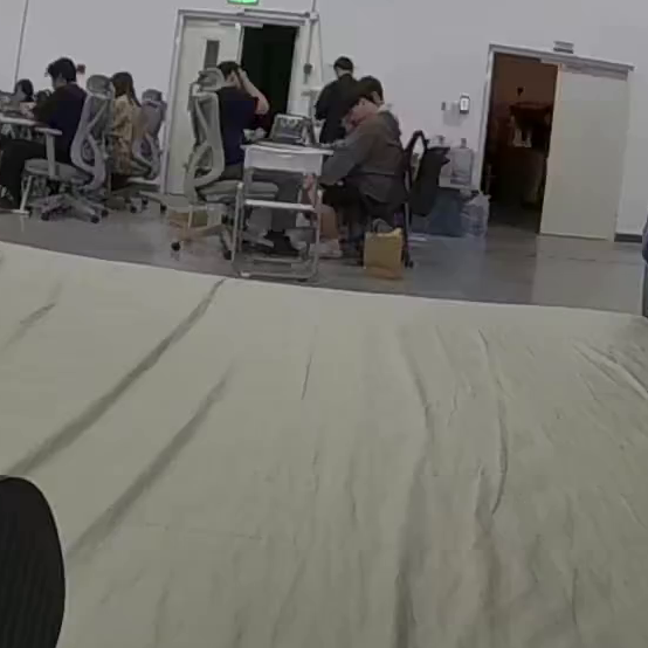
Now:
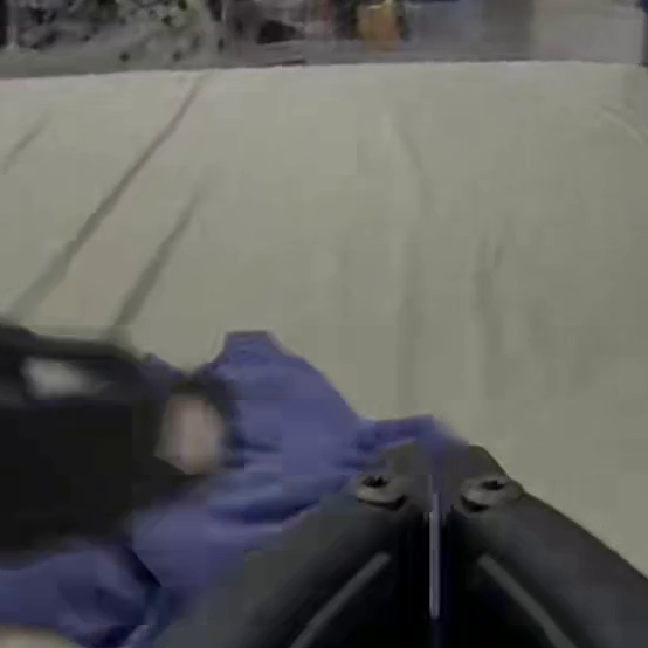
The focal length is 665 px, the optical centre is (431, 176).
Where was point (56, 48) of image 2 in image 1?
[66, 223]
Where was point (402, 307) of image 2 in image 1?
[406, 529]
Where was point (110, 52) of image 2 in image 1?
[120, 238]
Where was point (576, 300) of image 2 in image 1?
[572, 536]
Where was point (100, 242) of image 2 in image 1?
[111, 424]
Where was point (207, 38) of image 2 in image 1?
[216, 244]
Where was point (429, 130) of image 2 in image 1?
[436, 365]
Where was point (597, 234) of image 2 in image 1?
[595, 476]
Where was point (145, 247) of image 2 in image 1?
[156, 437]
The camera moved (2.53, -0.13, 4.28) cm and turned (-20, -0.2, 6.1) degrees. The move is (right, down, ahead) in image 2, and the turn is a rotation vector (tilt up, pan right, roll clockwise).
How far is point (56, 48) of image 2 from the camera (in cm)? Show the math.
In image 1: (66, 223)
Lens distortion: too large to triangulate
Depth by eye: about 426.0 cm
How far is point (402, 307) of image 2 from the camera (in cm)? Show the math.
In image 1: (406, 529)
Lens distortion: too large to triangulate
Depth by eye: about 52.9 cm
